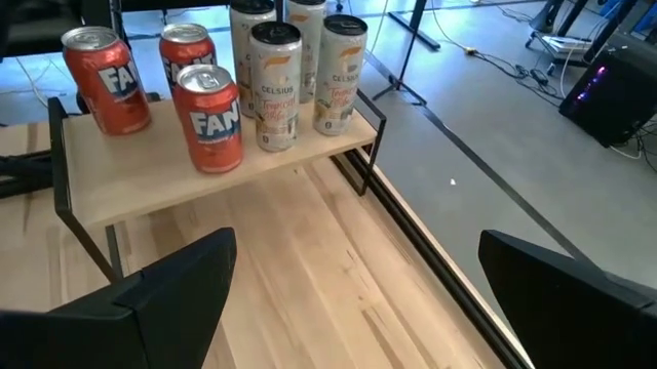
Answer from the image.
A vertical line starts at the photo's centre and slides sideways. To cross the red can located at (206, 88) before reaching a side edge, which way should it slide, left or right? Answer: left
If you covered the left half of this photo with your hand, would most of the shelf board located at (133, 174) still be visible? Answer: no
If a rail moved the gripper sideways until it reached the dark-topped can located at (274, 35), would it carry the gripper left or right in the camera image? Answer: left
